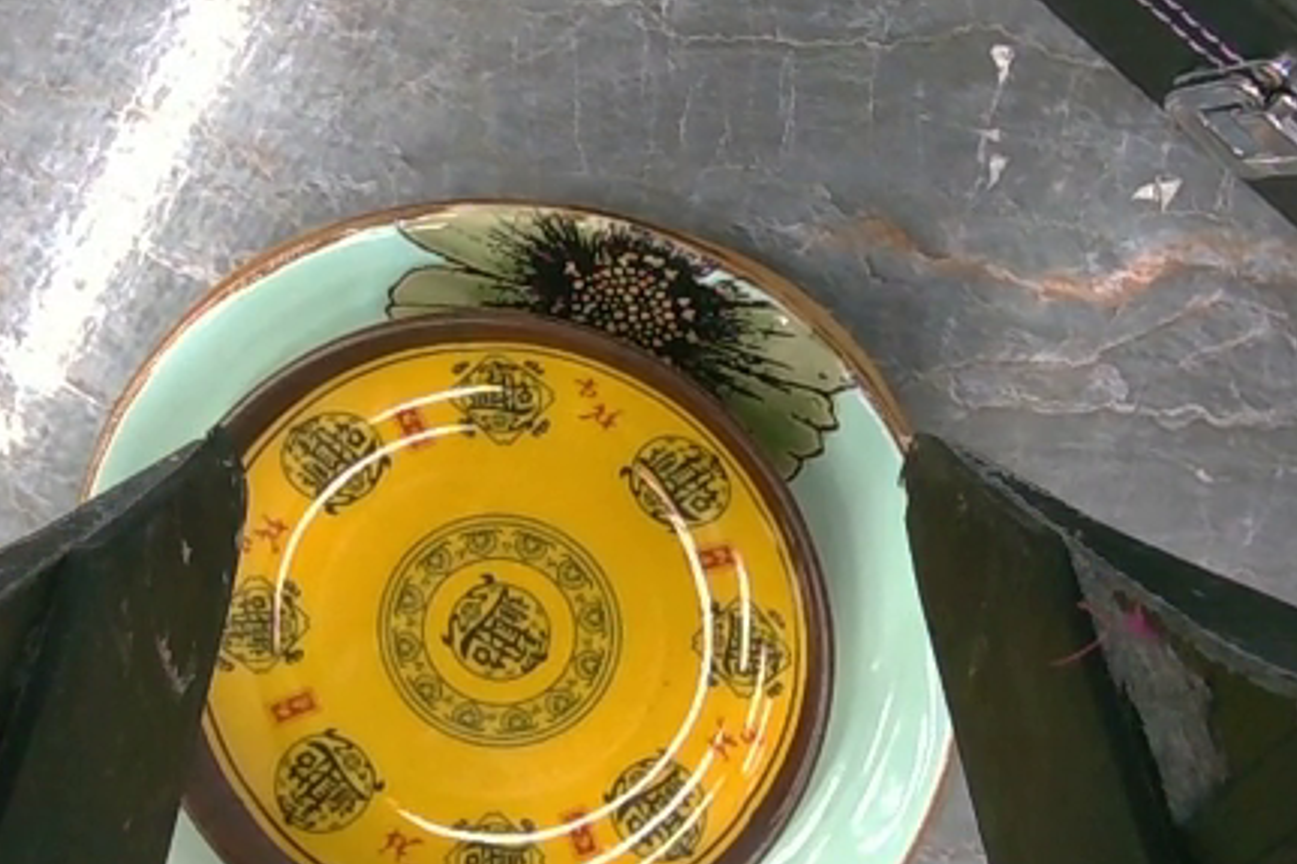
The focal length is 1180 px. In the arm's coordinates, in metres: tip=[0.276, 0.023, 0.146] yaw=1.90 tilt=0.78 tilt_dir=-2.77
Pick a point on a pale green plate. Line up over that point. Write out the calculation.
Pale green plate: pixel (729, 323)
Going straight down, the gripper lands at: (598, 363)
Gap right in the picture ≈ 0.028 m
Gap up in the picture ≈ 0.007 m
Picture right, in the arm's axes = (cos(yaw), sin(yaw)) = (cos(1.90), sin(1.90)) = (-0.323, 0.946)
Picture up, in the arm's axes = (-sin(yaw), cos(yaw)) = (-0.946, -0.323)
Move = gap right × picture right + gap up × picture up = 0.028 × (-0.323, 0.946) + 0.007 × (-0.946, -0.323) = (-0.016, 0.024) m
Target = tip + move = (0.276, 0.023) + (-0.016, 0.024) = (0.260, 0.047) m
Length of the move = √((-0.016)² + 0.024²) = 0.029 m
Already lined up (within 0.02 m)? 0.029 ≥ 0.02, so no
